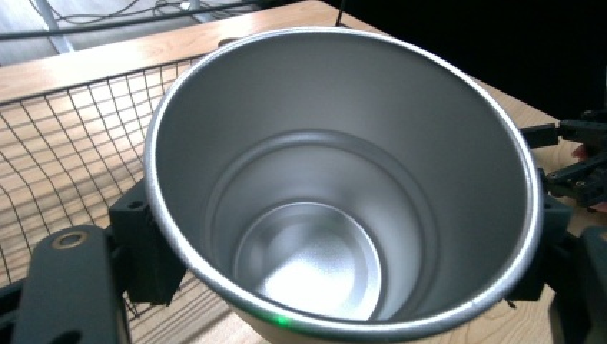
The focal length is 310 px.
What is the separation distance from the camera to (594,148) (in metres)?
0.29

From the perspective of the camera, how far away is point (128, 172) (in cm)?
26.6

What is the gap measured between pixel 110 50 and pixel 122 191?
23.7 cm

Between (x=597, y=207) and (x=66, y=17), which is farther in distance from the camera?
(x=66, y=17)

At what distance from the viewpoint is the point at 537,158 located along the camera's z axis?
355mm

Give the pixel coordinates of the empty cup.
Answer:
(337,215)

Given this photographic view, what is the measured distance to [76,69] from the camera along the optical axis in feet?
1.17

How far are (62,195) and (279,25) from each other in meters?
0.39

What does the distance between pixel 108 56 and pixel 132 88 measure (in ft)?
0.25

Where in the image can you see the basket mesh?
(73, 144)

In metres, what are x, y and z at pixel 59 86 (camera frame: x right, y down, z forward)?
(-0.264, -0.092, 0.332)

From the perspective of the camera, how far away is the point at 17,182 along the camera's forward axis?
246 millimetres

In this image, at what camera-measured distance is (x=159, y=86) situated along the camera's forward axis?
0.35 m

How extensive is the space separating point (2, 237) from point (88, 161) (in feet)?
0.26

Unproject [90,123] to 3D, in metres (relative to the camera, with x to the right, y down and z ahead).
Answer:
(-0.208, -0.047, 0.301)

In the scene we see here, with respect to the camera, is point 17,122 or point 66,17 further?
point 66,17

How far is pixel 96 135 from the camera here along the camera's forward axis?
292 mm

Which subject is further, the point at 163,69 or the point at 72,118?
the point at 163,69

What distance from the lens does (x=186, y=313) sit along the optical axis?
19.8cm
